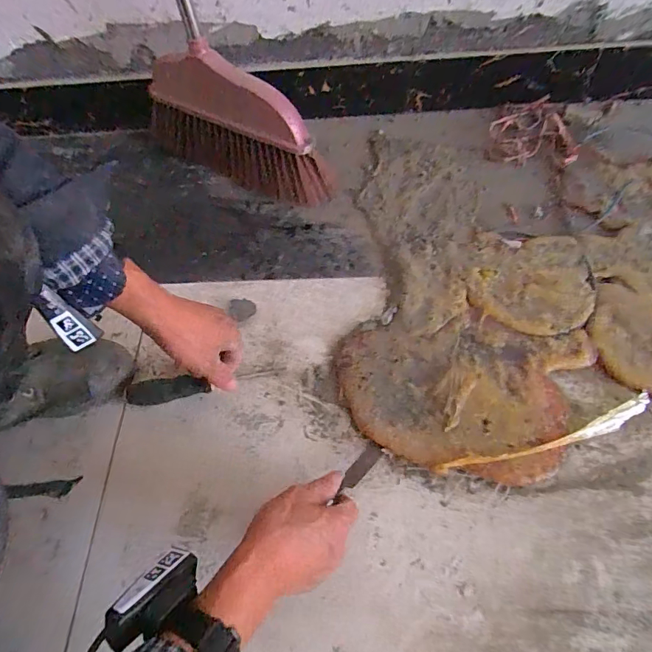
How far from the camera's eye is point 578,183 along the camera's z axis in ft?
2.071

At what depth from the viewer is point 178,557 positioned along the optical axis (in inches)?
12.82

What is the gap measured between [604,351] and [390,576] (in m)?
0.359

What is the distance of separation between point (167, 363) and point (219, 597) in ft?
1.045

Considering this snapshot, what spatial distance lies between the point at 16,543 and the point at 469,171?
765 millimetres

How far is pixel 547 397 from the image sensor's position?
0.478 meters

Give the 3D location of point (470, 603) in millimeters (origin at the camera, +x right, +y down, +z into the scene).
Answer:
(137, 264, 393)

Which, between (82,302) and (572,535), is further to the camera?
(572,535)

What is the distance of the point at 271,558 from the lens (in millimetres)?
324

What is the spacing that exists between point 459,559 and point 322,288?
0.355 metres

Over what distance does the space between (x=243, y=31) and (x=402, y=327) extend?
50.5 cm

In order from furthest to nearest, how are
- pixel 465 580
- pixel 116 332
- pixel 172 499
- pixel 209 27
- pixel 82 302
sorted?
pixel 209 27 → pixel 116 332 → pixel 172 499 → pixel 465 580 → pixel 82 302

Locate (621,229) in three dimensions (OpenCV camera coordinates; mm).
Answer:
(419, -138, 587)

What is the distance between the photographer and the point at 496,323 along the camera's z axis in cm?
52.2

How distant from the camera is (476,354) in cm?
50.4

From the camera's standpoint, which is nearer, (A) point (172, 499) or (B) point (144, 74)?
(A) point (172, 499)

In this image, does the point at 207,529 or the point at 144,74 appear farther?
the point at 144,74

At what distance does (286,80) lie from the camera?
0.672 meters

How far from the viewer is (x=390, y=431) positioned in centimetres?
46.5

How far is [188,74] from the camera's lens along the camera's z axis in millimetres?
596

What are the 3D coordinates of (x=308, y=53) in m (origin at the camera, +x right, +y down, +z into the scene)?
(-0.027, -0.424, 0.645)

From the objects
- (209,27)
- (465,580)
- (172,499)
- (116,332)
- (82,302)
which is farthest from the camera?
(209,27)

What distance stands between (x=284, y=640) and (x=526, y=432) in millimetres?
323
